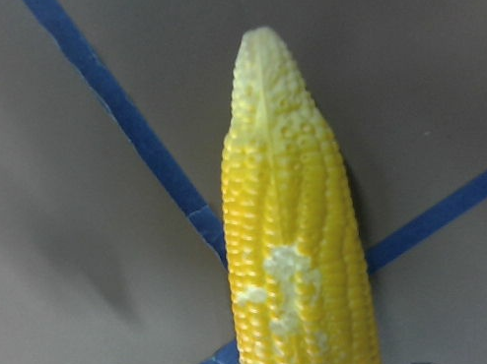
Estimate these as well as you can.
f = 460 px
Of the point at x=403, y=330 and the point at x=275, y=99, the point at x=403, y=330 is lower.
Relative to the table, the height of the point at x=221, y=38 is 0.0 centimetres.
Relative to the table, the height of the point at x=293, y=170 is 4.2 centimetres.
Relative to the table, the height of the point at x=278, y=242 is 4.4 centimetres.
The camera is 18.2 centimetres above the table.
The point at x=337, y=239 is 4.2 centimetres above the table.
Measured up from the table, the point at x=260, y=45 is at 2.5 centimetres.
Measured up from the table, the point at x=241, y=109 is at 2.9 centimetres.
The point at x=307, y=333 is 4.8 centimetres above the table.
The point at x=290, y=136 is 3.8 centimetres above the table.
